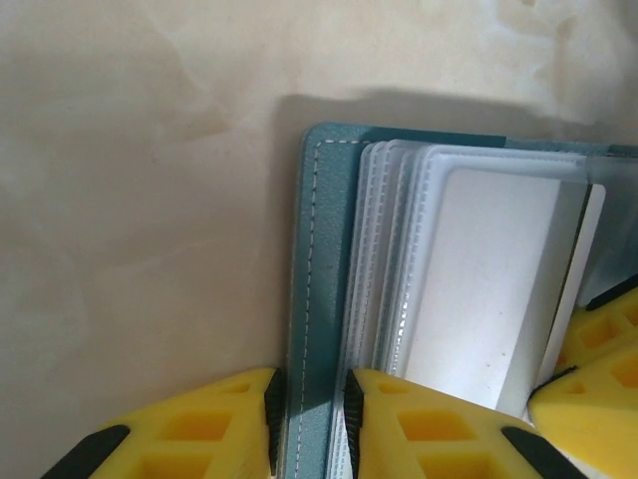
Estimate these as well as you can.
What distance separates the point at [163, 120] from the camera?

6.9 cm.

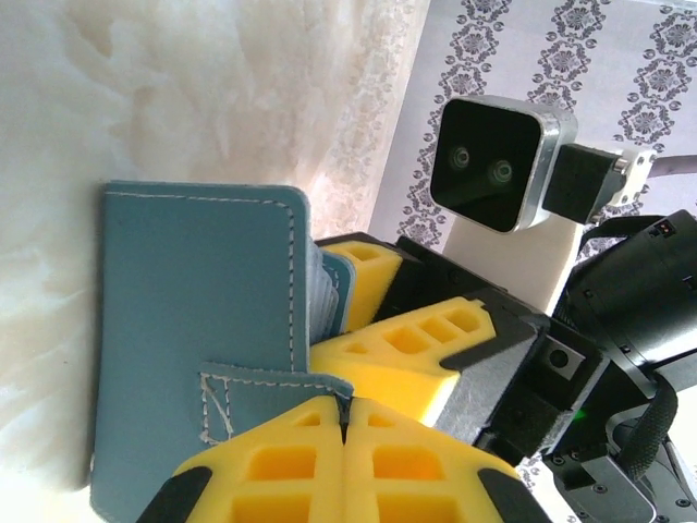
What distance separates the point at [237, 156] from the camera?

18.0 cm.

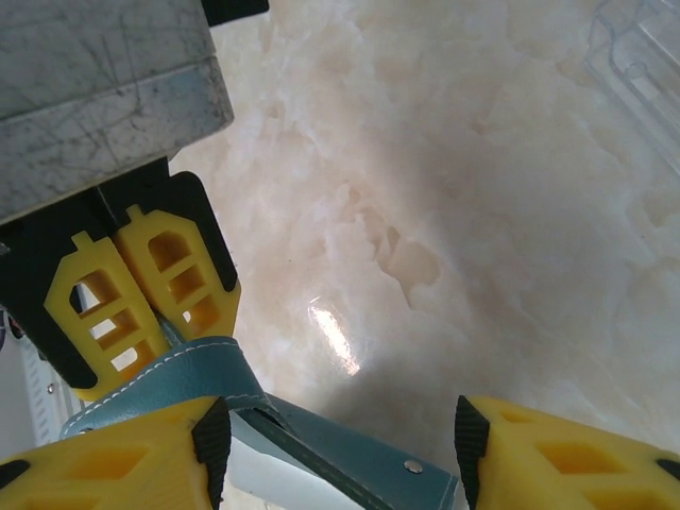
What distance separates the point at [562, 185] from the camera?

18.6 cm.

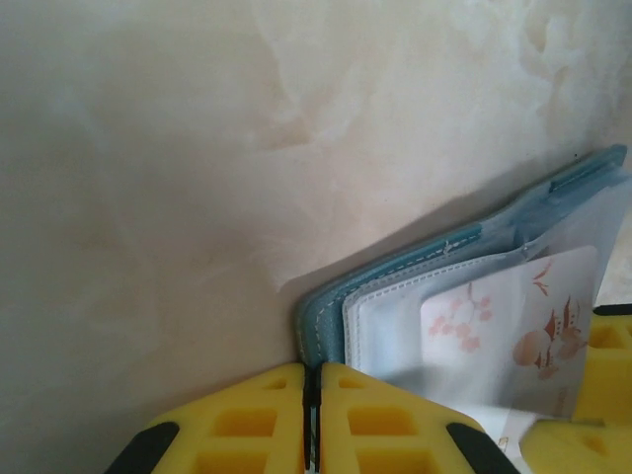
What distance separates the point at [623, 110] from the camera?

15.9 cm.

